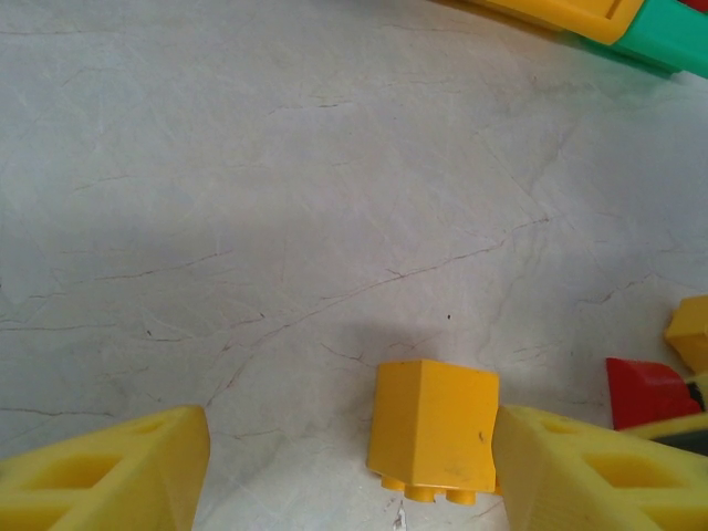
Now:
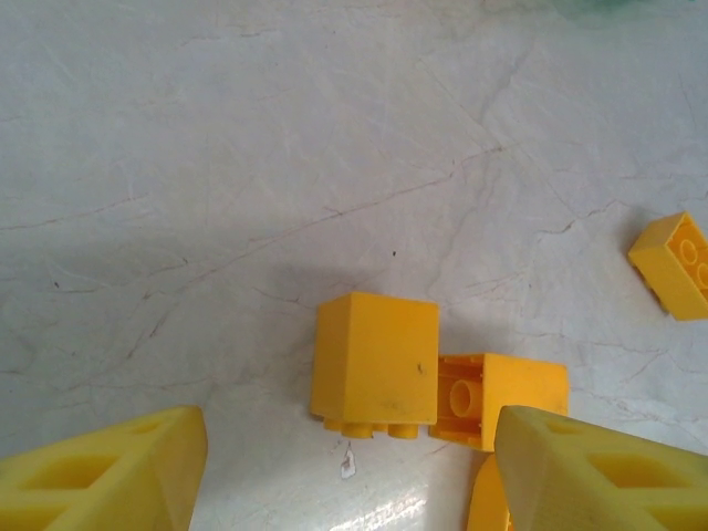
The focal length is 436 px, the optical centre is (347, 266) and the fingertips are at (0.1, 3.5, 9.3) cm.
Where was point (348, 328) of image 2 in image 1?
[418, 394]
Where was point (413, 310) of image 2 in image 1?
[475, 379]
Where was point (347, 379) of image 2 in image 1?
[416, 444]
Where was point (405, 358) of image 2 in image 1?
[468, 427]
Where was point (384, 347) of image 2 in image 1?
[449, 415]
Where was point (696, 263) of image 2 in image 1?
out of view
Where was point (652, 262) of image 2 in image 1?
[688, 338]
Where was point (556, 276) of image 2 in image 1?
[596, 345]
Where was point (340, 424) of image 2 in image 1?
[402, 485]
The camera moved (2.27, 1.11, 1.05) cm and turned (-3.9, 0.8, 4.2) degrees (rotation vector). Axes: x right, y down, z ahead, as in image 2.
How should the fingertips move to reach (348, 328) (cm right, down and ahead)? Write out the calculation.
In image 1: (418, 394)
Lens distortion: small
With the camera's turn undone = (418, 394) rotated by (3.9, -0.8, -4.2) degrees = (419, 357)
Parallax in x = 419 - 348 = 71 px
Pixels from centre = 419 - 347 = 72 px
Depth = (focal length * move right - pixels from centre * move ahead) / parallax = (436 * 2.27 - 72 * 1.05) / 71 = (989.72 - 75.6) / 71 = 914.12 / 71 = 12.9 cm
Right of the camera = (x - centre x) * depth / focal length = (348 - 347) * 12.9 / 436 = 0.0 cm
Down from the camera = (y - centre y) * depth / focal length = (328 - 266) * 12.9 / 436 = 1.8 cm
Offset = (right, down, depth) - fingertips = (0.0, 1.8, 12.9) - (0.1, 3.5, 9.3) = (-0.1, -1.7, 3.6) cm
If I closed now, would that point be between the fingertips? no
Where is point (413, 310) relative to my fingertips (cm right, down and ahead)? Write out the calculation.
In image 1: (475, 379)
Lens distortion: small
With the camera's turn undone = (475, 379) rotated by (3.9, -0.8, -4.2) degrees = (473, 338)
Parallax in x = 473 - 413 = 60 px
Pixels from centre = 473 - 347 = 126 px
Depth = (focal length * move right - pixels from centre * move ahead) / parallax = (436 * 2.27 - 126 * 1.05) / 60 = (989.72 - 132.3) / 60 = 857.42 / 60 = 14.3 cm
Right of the camera = (x - centre x) * depth / focal length = (413 - 347) * 14.3 / 436 = 2.2 cm
Down from the camera = (y - centre y) * depth / focal length = (310 - 266) * 14.3 / 436 = 1.4 cm
Offset = (right, down, depth) - fingertips = (2.2, 1.4, 14.3) - (0.1, 3.5, 9.3) = (2.1, -2.1, 5.0) cm
If I closed now, would that point be between the fingertips? no
